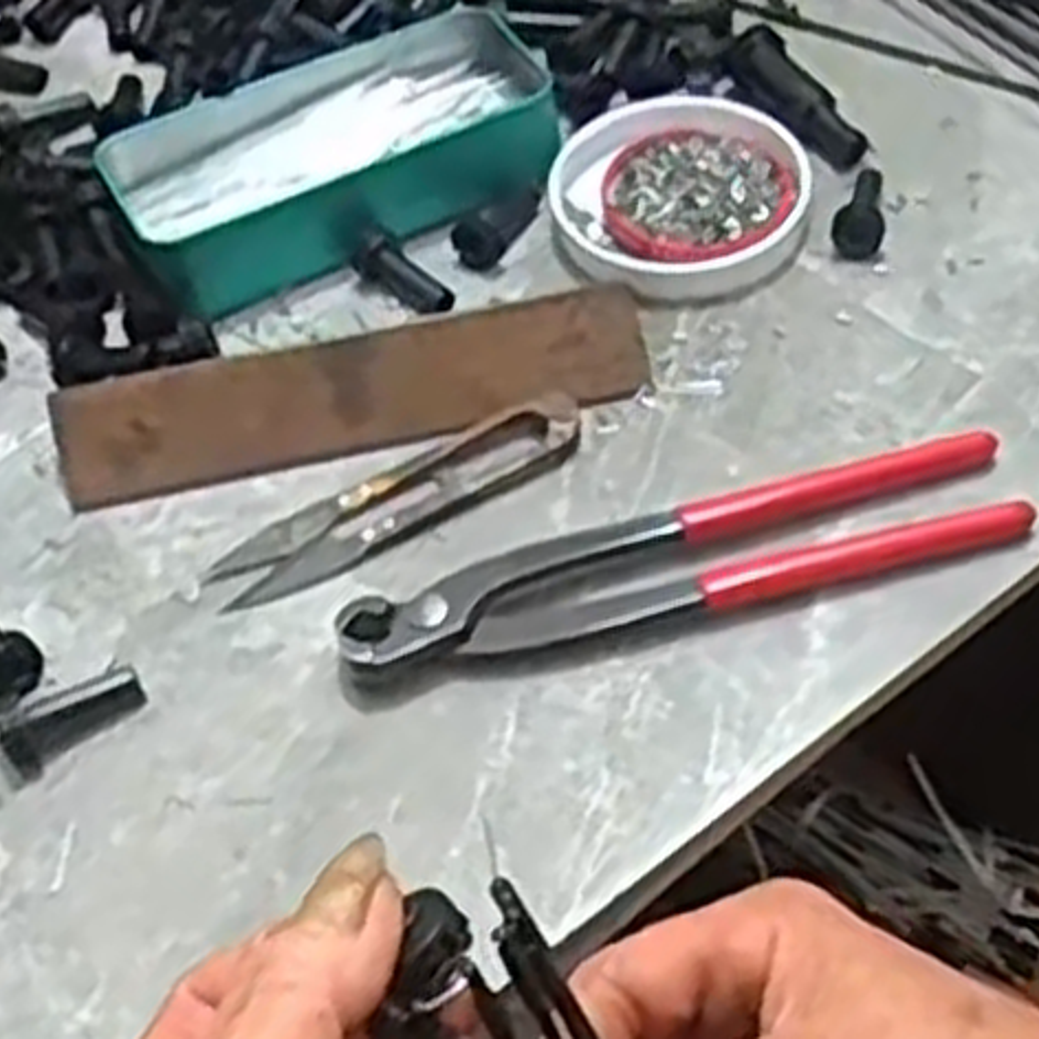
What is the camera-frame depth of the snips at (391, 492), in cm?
47.9
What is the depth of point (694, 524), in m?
0.448
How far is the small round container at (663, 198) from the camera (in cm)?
55.0
